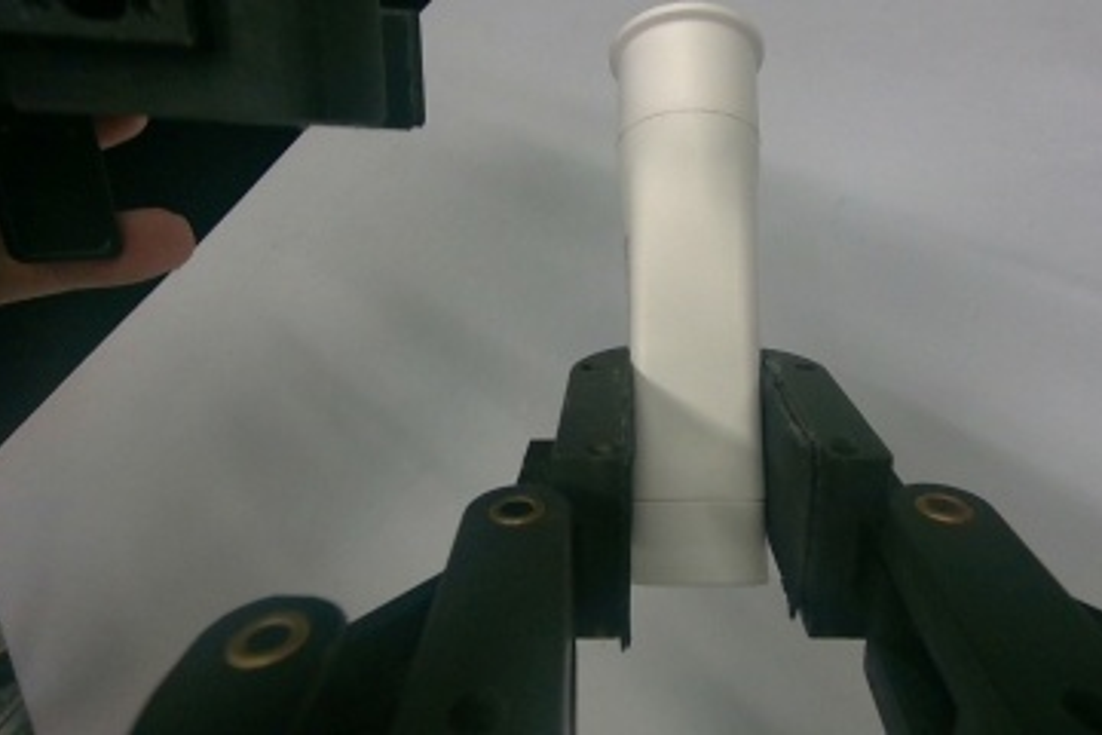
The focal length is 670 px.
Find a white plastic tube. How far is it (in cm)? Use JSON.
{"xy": [687, 47], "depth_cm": 8.7}
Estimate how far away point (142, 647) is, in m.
0.20
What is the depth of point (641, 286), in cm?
8.5
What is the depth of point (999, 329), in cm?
15.1
